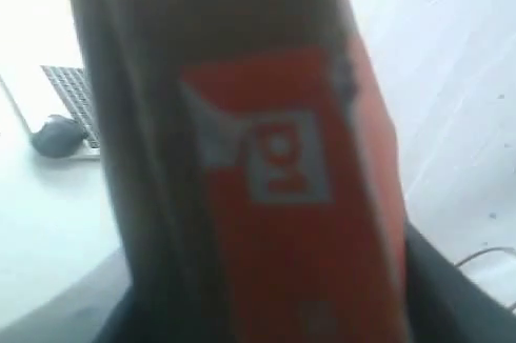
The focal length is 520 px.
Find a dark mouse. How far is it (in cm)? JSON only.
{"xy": [59, 138], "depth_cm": 88.0}
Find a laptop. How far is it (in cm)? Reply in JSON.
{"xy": [40, 91], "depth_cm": 101.1}
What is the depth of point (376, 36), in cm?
87.9
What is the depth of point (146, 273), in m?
0.079
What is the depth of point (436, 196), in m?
0.827
